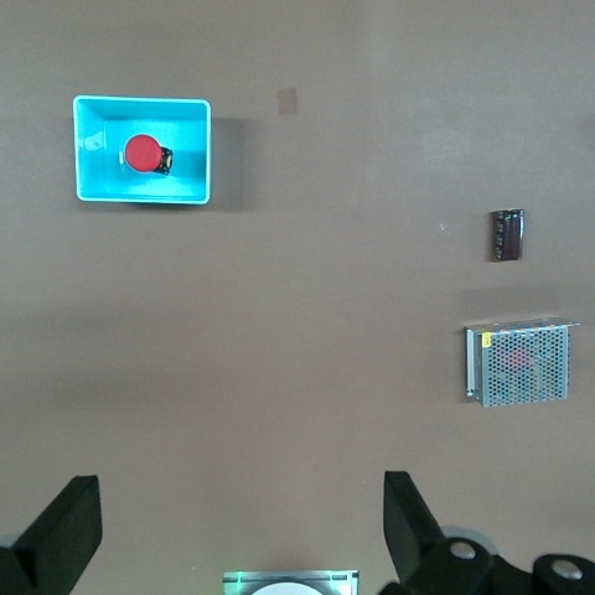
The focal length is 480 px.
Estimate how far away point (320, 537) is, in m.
0.689
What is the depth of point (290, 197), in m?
0.595
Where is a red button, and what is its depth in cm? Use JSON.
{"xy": [143, 149], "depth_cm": 50.7}
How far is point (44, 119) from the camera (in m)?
0.572
